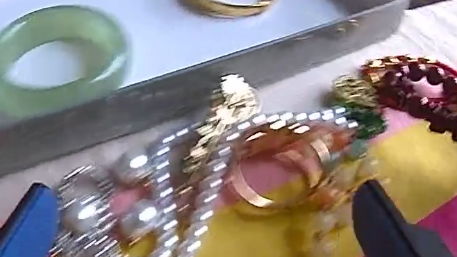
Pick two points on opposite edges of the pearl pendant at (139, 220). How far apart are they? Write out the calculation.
Actual size: about 1.8 cm
Edges: (124, 236), (156, 204)
Apparent size = sqrt((156 - 124)^2 + (236 - 204)^2) = 45 px
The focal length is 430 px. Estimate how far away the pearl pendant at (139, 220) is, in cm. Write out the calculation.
Distance from the camera = focal length * actual size / apparent size = 430 * 1.8 / 45 = 17.2 cm
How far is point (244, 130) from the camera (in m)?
0.185
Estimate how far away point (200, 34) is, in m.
0.253
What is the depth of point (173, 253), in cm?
15.3
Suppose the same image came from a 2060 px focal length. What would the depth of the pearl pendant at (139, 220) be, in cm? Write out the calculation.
Distance from the camera = focal length * actual size / apparent size = 2060 * 1.8 / 45 = 82.4 cm
